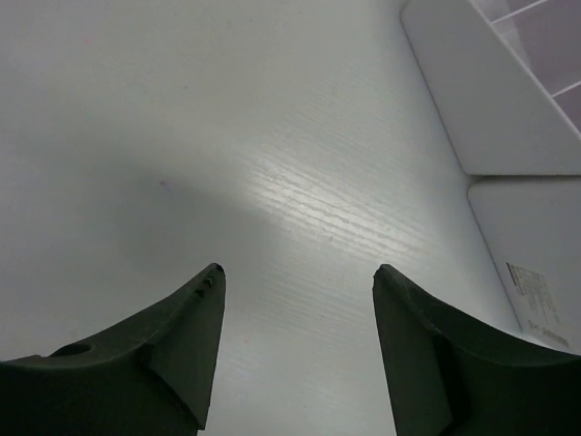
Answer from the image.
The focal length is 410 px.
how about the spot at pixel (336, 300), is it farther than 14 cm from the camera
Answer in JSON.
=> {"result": true}
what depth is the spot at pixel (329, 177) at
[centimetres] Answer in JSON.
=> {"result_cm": 31}
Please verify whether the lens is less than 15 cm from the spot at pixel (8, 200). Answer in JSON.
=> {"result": false}
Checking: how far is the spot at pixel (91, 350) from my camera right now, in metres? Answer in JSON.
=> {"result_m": 0.07}
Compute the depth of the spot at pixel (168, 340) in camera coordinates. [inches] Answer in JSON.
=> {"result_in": 3}
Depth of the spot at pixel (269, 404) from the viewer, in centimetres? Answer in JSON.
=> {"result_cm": 31}
